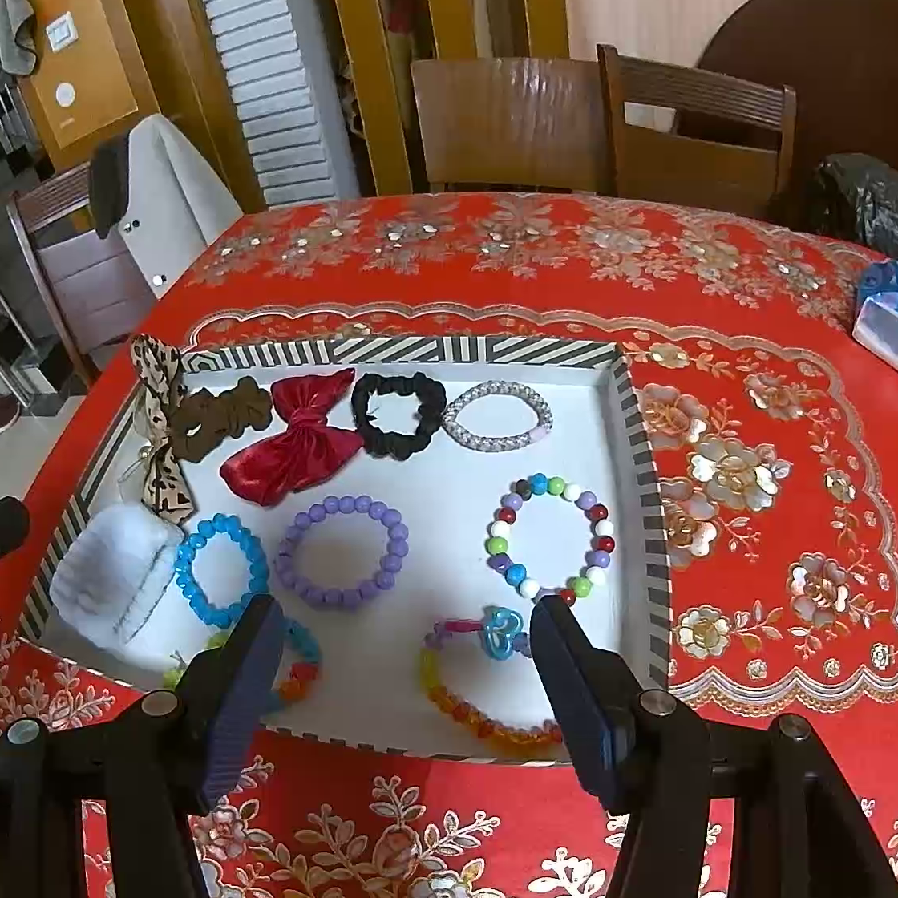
Where should a robot be, right or left of the red velvet bow, to push it away from the side edge of the picture it's nearest? Format: JSON -> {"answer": "left"}
If the image were mirrored left to right before planning, on which side, left or right, would the red velvet bow appear? Format: JSON -> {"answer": "right"}
